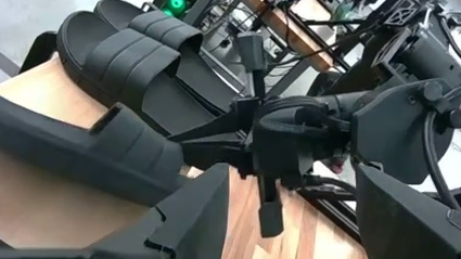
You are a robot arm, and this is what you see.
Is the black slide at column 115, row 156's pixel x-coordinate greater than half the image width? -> No
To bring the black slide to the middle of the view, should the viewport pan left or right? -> Left
